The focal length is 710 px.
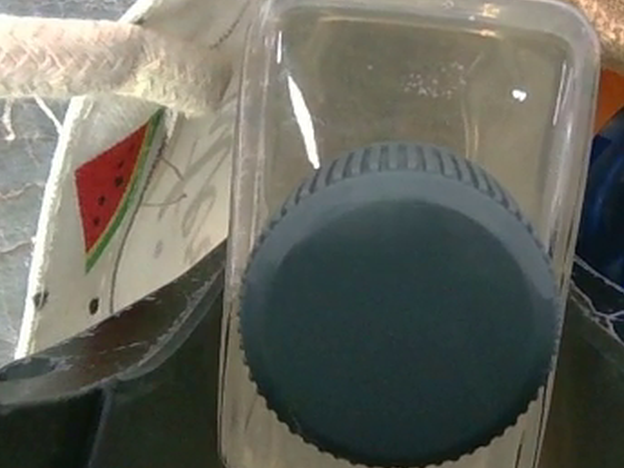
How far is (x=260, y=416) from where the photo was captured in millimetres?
114

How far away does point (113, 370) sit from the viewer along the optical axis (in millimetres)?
80

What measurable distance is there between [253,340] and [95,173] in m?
0.04

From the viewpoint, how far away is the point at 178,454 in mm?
90

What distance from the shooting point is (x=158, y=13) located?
10.4cm

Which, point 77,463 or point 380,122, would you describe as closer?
point 77,463

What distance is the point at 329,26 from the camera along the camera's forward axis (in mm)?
104

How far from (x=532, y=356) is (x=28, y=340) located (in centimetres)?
8.2

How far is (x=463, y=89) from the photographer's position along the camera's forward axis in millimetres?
104

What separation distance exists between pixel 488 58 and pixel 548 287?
37 millimetres

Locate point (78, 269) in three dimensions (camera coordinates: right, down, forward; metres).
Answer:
(-0.039, 0.006, 0.127)

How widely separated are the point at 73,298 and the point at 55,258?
1.2 centimetres

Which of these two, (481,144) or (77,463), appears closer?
(77,463)

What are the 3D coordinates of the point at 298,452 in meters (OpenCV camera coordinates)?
(-0.002, 0.034, 0.117)

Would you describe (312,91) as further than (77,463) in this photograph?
Yes

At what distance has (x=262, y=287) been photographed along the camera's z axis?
0.295ft

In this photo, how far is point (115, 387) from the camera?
7.2 cm

